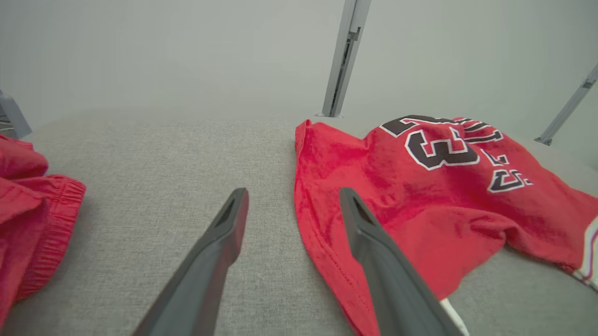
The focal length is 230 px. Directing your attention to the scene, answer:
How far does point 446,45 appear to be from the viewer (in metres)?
0.70

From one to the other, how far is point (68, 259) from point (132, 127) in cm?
21.8

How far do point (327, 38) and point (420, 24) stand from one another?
0.904 ft

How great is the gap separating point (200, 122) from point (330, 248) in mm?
284

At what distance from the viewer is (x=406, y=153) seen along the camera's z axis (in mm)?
231

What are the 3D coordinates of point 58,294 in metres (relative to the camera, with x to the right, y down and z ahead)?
(-0.152, 0.086, 0.136)

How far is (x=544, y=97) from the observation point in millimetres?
855

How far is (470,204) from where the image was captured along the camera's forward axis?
0.761ft

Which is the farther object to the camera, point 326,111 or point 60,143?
point 326,111

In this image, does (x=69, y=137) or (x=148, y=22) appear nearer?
(x=69, y=137)

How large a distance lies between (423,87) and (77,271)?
0.91 m

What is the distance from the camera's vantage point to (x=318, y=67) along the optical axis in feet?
2.28

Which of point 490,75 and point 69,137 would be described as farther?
point 490,75

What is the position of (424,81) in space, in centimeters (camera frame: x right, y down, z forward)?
(42.4, -26.2, 76.3)

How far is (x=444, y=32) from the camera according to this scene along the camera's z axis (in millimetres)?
674

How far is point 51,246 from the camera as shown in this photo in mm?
137

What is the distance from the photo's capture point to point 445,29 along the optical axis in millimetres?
670

